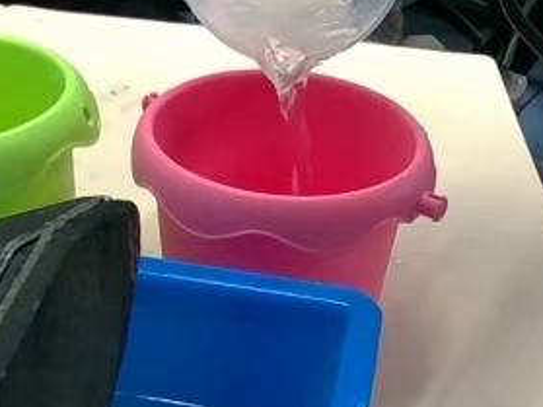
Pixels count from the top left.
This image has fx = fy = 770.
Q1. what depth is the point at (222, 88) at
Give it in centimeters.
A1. The camera is 34 centimeters from the point at (222, 88).

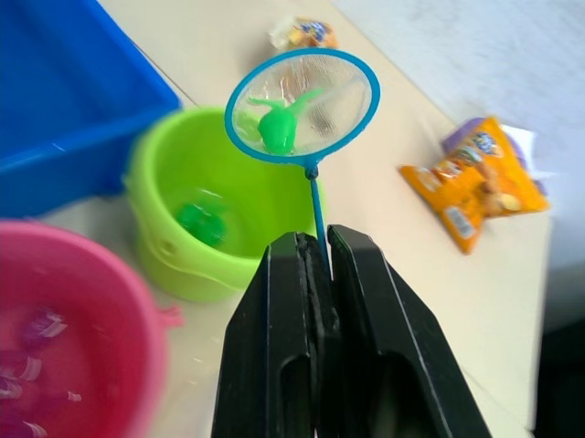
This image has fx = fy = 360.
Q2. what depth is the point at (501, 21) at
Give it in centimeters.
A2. The camera is 55 centimeters from the point at (501, 21).

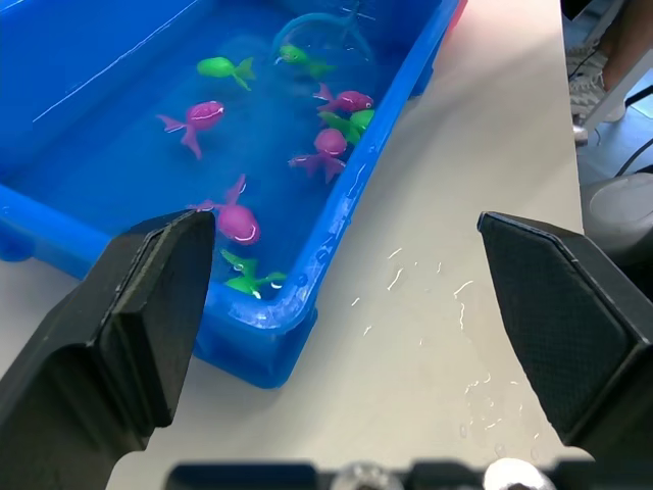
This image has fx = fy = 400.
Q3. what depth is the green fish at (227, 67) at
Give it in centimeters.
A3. The camera is 26 centimeters from the green fish at (227, 67).

